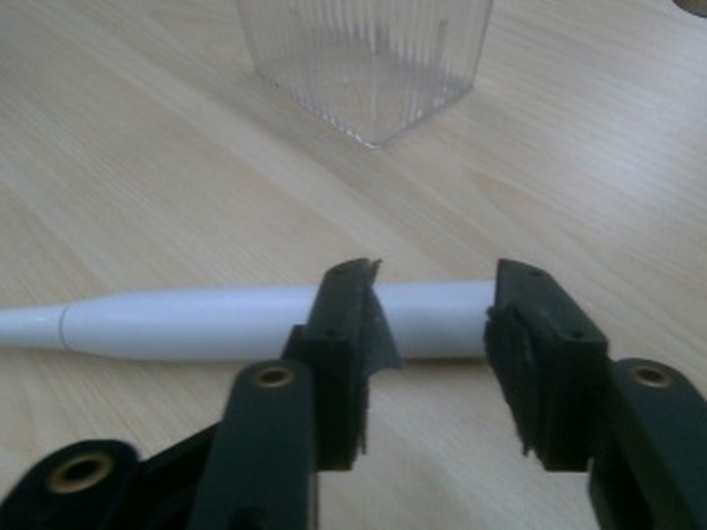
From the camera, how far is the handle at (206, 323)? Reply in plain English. From where the picture was taken, the handle at (206, 323) is about 16.0 centimetres away.
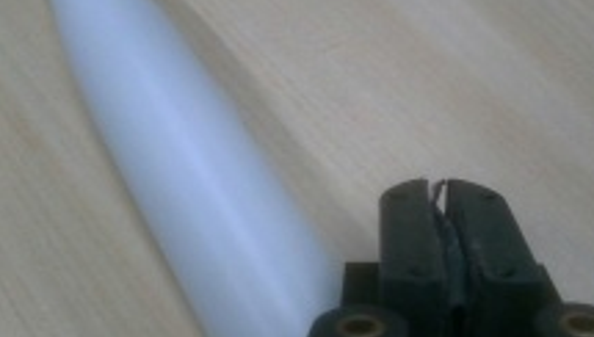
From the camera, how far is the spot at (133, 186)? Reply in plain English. From where the picture was taken, the spot at (133, 186) is about 12.2 centimetres away.
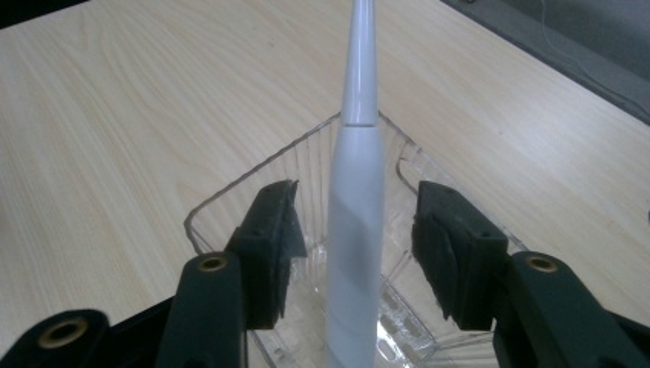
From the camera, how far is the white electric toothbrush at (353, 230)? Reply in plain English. From where the picture was taken, the white electric toothbrush at (353, 230) is about 12.7 centimetres away.
